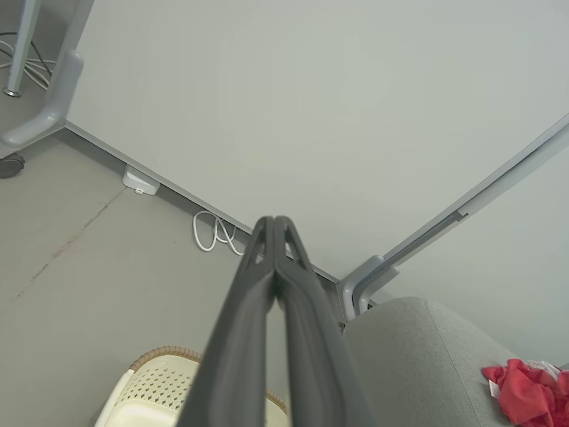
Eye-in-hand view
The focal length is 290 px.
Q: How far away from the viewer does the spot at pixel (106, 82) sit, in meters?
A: Somewhere near 0.631 meters.
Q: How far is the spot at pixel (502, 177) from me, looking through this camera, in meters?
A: It's about 0.757 meters away.
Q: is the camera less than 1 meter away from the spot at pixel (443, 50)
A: yep
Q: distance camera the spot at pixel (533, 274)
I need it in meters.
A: I'd estimate 0.939 meters.
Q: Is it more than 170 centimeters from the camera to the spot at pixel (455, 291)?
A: nope
